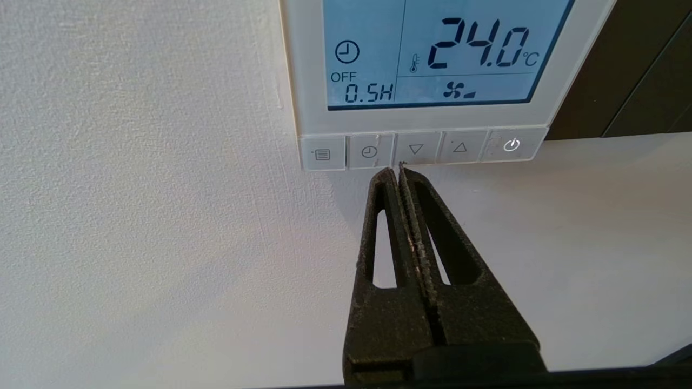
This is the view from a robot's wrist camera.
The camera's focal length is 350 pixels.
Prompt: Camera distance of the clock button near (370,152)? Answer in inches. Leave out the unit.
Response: 5

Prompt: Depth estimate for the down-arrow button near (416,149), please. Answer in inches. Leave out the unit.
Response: 5

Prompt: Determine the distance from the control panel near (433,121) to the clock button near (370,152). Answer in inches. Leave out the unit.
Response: 1

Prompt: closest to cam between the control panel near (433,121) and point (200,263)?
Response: control panel near (433,121)

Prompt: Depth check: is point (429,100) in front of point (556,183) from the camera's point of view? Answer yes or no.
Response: yes

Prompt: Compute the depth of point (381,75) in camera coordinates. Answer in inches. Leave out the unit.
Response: 4

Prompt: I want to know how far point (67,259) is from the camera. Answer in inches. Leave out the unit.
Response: 7

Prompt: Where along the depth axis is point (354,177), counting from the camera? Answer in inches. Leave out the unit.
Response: 6

